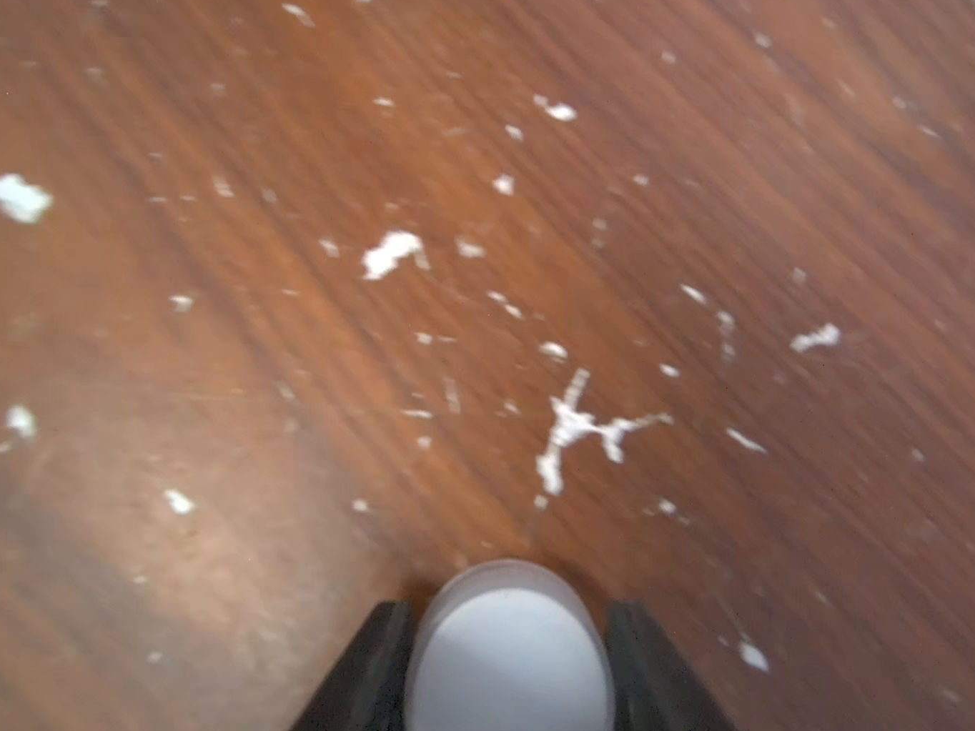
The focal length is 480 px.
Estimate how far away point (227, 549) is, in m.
0.100
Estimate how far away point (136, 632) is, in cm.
9.6
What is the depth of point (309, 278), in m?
0.114
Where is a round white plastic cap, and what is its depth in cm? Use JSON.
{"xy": [510, 680], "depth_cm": 8.1}
